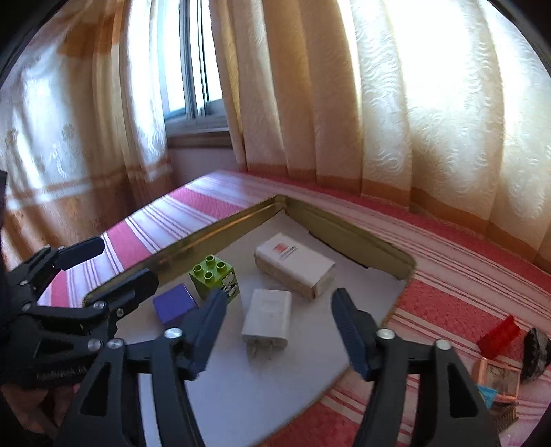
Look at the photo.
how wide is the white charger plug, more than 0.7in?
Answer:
Yep.
